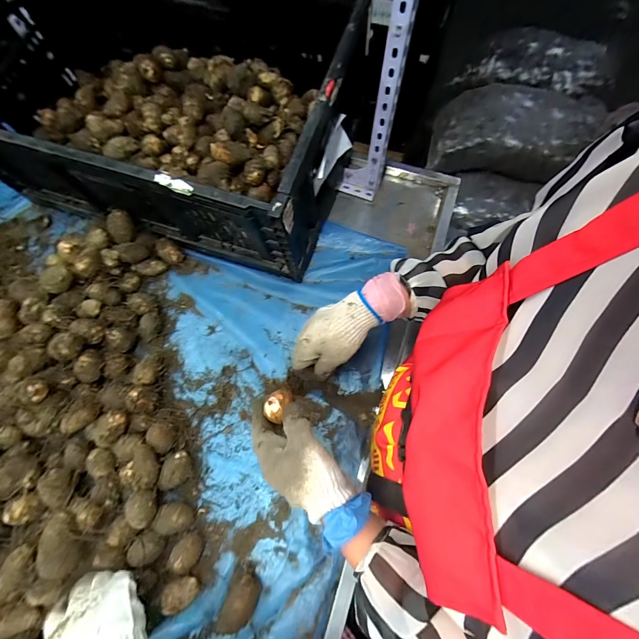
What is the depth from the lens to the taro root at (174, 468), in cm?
47.4
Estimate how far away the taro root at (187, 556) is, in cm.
43.3
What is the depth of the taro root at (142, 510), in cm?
43.7
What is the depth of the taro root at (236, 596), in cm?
41.4
